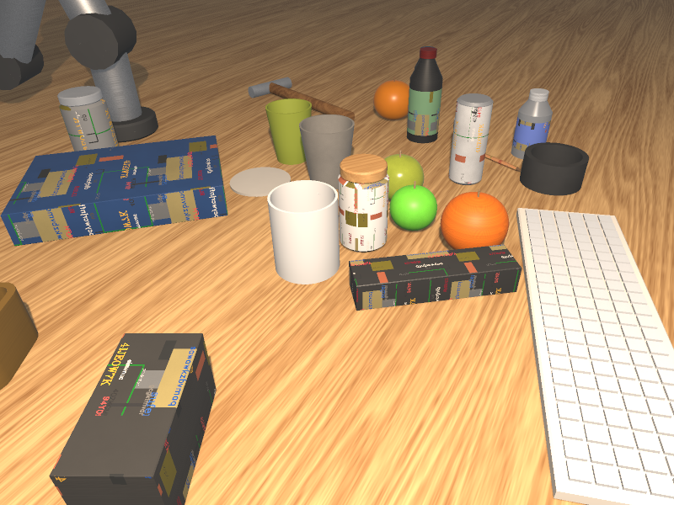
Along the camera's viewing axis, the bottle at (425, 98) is 36 inches out.
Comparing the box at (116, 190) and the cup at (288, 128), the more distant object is the cup.
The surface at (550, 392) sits 18 inches from the camera.
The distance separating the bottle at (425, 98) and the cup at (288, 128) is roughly 10 inches.
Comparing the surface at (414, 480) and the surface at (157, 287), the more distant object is the surface at (157, 287).
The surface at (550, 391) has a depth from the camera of 18 inches.
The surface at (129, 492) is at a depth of 14 inches.
